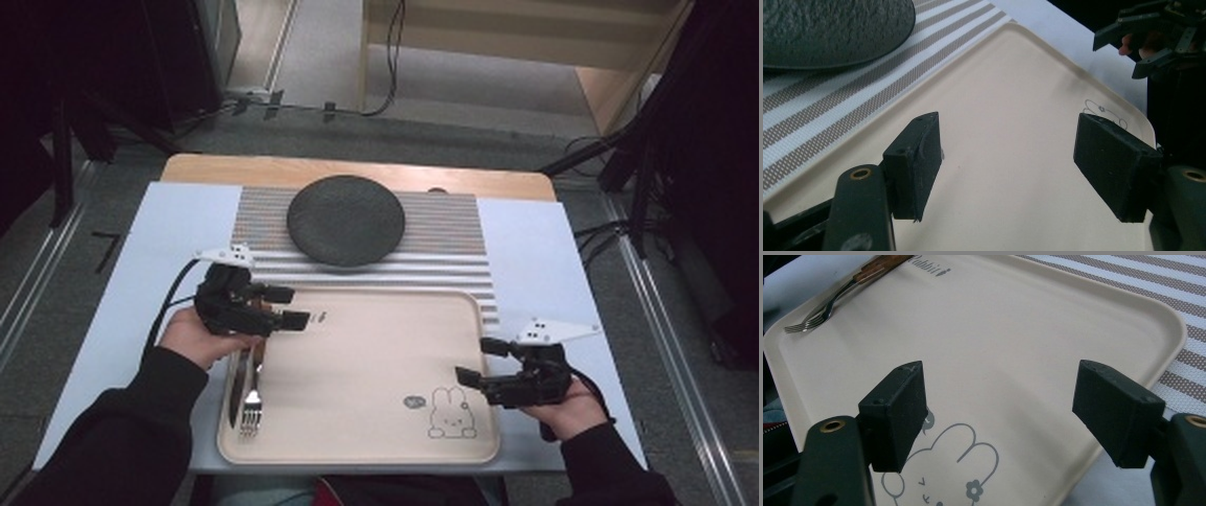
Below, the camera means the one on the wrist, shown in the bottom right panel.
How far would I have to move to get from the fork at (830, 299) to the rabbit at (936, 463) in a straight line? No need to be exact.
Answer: Roughly 0.29 m.
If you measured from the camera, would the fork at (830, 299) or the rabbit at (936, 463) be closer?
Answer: The rabbit.
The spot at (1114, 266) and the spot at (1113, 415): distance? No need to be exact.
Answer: Roughly 0.20 m.
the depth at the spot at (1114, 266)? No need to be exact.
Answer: Roughly 0.22 m.
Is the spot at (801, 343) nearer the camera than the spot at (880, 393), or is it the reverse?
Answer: The spot at (880, 393).
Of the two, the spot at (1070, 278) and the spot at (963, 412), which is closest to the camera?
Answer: The spot at (963, 412).
